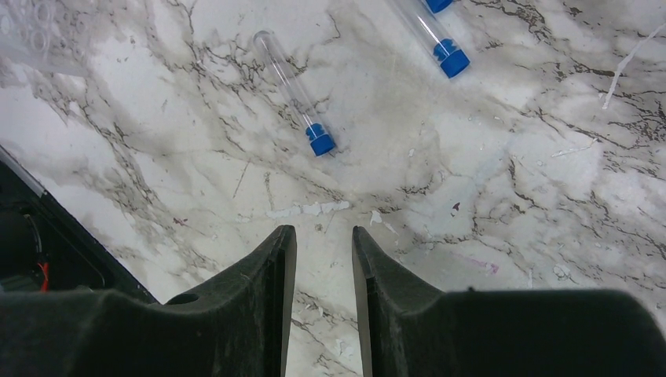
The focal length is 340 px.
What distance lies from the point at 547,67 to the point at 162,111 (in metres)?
0.247

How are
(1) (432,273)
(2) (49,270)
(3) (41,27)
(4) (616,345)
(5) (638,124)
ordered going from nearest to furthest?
(4) (616,345)
(5) (638,124)
(1) (432,273)
(3) (41,27)
(2) (49,270)

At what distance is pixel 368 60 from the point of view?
0.634ft

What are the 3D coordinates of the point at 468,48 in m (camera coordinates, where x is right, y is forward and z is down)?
(0.069, 0.175, -0.074)

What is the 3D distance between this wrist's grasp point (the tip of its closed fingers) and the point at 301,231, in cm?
7.7

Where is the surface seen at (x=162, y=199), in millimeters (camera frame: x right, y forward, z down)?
(-133, 263, 7)

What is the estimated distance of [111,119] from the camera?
10.60 inches

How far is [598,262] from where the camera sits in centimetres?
16.9

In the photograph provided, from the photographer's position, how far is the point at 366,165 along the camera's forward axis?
0.203 meters

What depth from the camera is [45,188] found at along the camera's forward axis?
12.22 inches

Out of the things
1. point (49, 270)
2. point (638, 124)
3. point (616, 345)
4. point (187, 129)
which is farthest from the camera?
point (49, 270)

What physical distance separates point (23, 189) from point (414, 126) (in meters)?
0.363

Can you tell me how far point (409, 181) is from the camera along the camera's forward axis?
19.5 centimetres

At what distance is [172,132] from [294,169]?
0.102m

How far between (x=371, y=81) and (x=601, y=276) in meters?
0.157

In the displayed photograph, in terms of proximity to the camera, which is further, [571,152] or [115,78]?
[115,78]

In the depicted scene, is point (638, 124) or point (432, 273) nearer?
point (638, 124)

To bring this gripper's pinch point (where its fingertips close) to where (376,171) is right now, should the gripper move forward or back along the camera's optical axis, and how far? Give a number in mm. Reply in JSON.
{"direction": "forward", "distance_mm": 52}

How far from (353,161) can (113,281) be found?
0.247 metres

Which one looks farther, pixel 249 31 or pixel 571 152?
pixel 249 31

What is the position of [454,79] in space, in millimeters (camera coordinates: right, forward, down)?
(63, 179, -59)

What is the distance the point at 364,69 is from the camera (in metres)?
0.195

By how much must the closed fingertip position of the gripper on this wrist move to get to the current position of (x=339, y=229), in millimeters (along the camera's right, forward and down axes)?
(8, 66, 6)

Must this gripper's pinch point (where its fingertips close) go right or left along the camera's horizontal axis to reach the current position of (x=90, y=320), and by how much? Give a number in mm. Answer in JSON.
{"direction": "left", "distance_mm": 18}

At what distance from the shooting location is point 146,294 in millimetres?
287

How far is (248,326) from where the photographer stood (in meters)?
0.070

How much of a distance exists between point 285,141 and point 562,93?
0.503 feet
